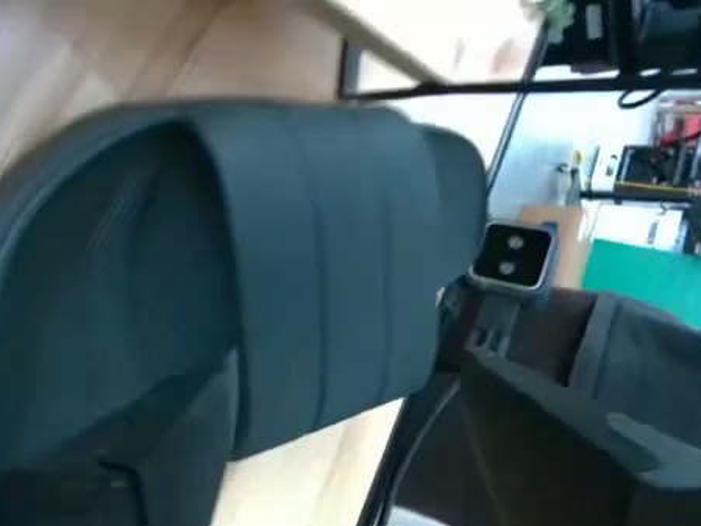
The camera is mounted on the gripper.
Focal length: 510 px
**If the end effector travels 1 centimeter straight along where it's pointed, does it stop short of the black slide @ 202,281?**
yes

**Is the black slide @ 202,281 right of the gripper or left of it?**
Left, judging by the image.

